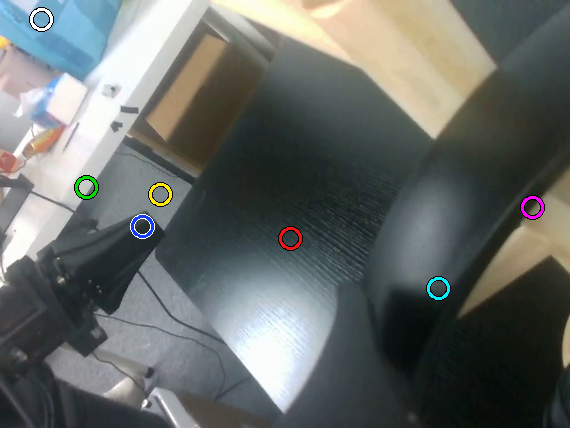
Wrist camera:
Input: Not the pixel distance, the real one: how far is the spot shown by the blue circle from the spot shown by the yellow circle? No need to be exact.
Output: About 2186 mm, straight-line.
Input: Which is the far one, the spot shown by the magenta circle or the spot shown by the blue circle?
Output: The spot shown by the blue circle is further.
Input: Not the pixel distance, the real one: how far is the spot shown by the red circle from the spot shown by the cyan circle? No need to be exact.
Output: Looks like 502 mm.
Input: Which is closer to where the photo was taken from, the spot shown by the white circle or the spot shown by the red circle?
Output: The spot shown by the red circle, by the look of it.
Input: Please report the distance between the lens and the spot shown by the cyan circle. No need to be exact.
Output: It's roughly 102 mm from the lens.
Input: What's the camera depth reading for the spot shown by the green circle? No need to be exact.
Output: I'd estimate 1102 mm.
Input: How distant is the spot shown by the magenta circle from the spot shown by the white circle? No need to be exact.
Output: I'd say 1520 mm.
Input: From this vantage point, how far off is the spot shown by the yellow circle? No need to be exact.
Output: 2556 mm.
